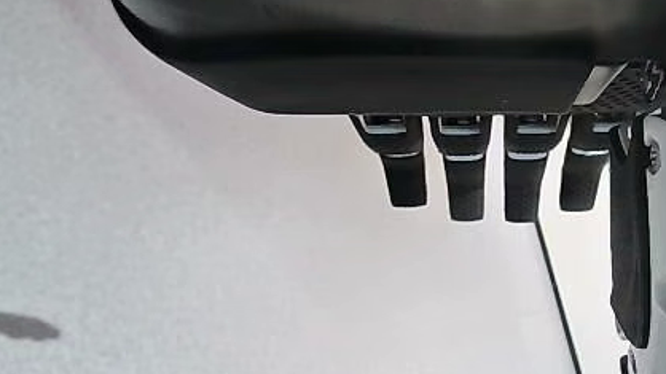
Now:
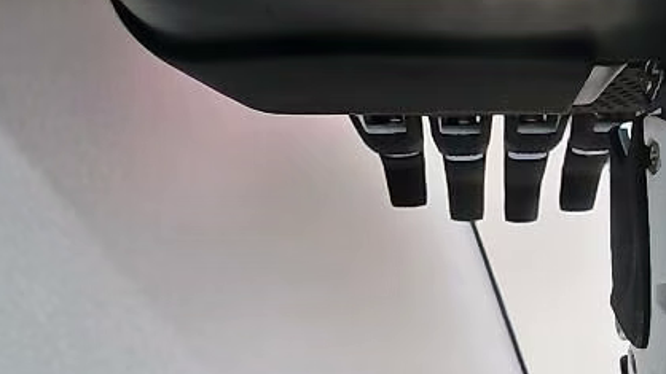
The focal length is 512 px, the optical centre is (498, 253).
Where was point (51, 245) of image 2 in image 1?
[57, 51]
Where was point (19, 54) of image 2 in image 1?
out of view
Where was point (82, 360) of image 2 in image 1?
[100, 170]
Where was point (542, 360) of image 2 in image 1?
[559, 221]
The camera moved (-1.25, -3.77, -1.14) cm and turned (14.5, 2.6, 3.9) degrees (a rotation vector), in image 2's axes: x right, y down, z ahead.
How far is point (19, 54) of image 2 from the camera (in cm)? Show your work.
In image 1: out of view, so can't triangulate
Depth ≈ 65.6 cm
